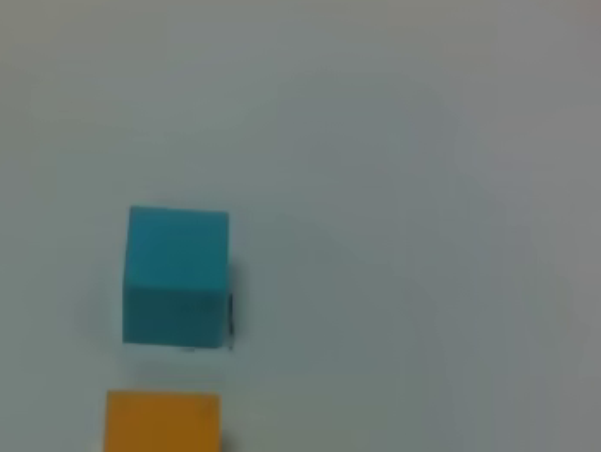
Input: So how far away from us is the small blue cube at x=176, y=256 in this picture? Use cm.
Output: The small blue cube at x=176, y=256 sits about 41.1 cm away.
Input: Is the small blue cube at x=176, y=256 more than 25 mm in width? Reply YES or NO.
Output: YES
